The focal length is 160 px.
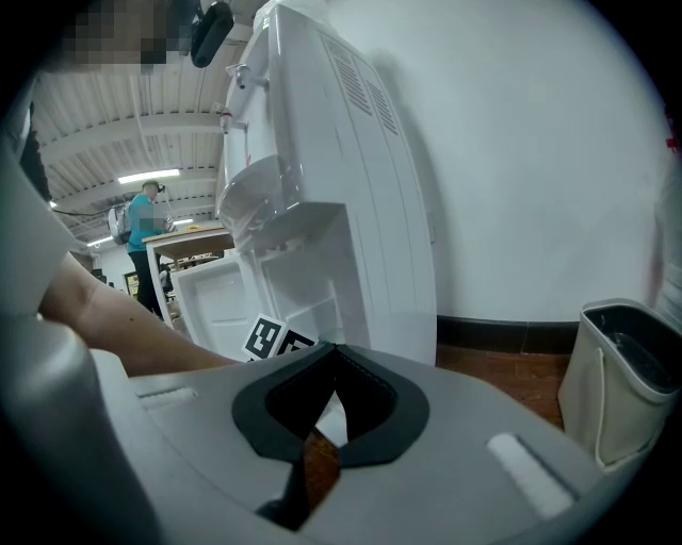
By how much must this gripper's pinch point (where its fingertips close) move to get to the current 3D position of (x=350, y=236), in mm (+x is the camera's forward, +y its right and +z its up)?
(34, 17, 80)

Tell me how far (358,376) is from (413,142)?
0.579 meters

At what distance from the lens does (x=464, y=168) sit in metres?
0.321

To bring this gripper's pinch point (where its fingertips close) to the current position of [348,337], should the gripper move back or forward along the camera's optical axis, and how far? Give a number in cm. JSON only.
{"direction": "forward", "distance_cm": 6.3}

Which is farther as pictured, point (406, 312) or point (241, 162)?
point (241, 162)

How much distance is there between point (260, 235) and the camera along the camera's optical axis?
7.64 inches

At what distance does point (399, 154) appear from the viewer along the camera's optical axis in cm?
23.1

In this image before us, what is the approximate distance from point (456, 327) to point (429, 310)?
0.224 m

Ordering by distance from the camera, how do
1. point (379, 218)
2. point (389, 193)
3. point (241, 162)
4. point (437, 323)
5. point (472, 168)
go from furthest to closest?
point (437, 323)
point (472, 168)
point (241, 162)
point (389, 193)
point (379, 218)

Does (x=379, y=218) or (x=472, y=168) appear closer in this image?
(x=379, y=218)

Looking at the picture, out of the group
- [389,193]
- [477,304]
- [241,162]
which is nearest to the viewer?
[389,193]

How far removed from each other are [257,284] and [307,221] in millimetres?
269

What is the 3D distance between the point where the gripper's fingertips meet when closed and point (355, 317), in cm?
5.6

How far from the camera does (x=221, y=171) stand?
107.78 inches

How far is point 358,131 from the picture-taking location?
0.158 meters

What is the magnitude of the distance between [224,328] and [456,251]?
699mm

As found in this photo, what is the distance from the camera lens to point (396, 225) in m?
0.199

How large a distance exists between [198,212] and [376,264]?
19.988 feet

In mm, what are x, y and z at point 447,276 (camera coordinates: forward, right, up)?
(422, 319, -25)

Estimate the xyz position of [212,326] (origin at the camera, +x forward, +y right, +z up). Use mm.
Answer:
(404, -385, -179)

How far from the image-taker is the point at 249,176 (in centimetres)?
13.1

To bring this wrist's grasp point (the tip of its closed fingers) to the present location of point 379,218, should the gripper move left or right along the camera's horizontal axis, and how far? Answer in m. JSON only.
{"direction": "right", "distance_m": 0.053}

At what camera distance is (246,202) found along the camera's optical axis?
0.510ft

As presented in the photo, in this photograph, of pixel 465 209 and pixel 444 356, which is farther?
pixel 444 356

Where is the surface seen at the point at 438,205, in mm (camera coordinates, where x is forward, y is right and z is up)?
(396, 282, 175)

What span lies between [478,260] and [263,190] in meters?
0.497

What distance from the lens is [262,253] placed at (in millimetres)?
333
